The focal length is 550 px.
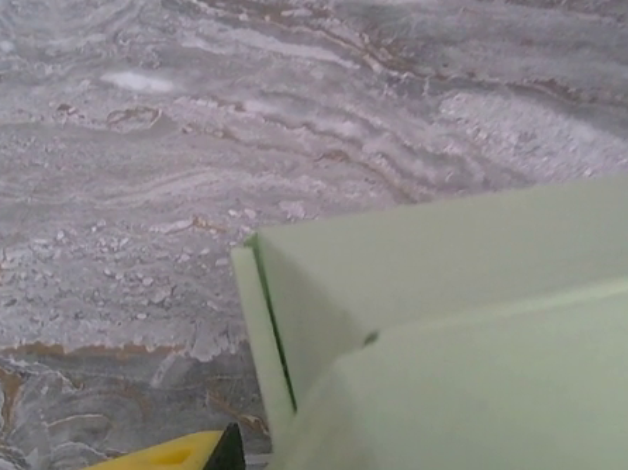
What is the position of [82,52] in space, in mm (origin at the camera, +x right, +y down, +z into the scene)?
(-109, -86, 267)

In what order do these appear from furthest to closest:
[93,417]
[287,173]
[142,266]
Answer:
1. [287,173]
2. [142,266]
3. [93,417]

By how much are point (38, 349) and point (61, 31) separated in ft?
0.593

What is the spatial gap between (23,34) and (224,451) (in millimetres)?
264

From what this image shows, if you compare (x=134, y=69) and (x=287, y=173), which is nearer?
(x=287, y=173)

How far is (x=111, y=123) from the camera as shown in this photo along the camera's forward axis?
0.768 ft

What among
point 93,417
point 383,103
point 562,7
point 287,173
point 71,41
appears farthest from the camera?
point 562,7

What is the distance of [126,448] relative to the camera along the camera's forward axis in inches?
5.78

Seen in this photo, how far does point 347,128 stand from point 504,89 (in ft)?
0.276

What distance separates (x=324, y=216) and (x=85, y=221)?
85 millimetres

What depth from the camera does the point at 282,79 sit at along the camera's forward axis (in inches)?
10.18

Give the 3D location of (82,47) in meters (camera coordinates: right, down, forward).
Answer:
(-0.110, -0.090, 0.270)

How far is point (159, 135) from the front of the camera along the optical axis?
0.754 feet

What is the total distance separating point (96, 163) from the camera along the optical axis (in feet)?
0.714

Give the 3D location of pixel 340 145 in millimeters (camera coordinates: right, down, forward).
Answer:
(11, -37, 230)

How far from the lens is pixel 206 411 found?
154 mm

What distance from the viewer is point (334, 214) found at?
0.204 meters

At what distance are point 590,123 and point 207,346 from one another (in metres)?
0.196

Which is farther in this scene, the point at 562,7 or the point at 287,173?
the point at 562,7

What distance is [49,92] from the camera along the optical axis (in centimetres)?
24.6

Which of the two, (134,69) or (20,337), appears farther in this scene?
(134,69)

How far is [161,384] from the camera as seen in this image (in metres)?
0.159

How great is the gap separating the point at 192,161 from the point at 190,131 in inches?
0.72
